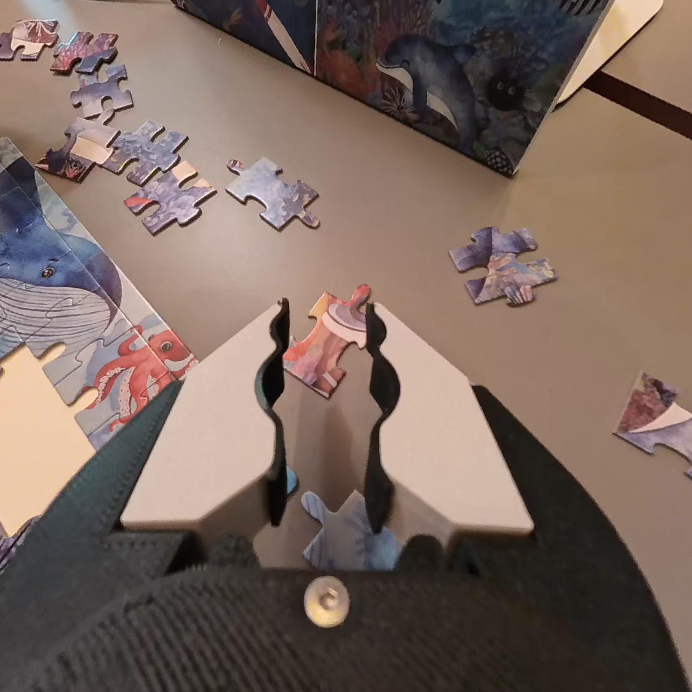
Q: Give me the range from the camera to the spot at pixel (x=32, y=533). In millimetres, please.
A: 60 mm
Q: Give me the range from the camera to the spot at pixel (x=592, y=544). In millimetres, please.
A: 63 mm
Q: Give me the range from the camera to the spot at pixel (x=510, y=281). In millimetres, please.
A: 201 mm
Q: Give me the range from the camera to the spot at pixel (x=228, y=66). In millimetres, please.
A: 266 mm
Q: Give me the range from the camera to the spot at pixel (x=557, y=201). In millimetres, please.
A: 220 mm
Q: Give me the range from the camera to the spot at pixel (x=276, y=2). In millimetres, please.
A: 237 mm
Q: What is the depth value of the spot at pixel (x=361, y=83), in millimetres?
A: 240 mm
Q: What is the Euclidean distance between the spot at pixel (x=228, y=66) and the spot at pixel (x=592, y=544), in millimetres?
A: 334 mm
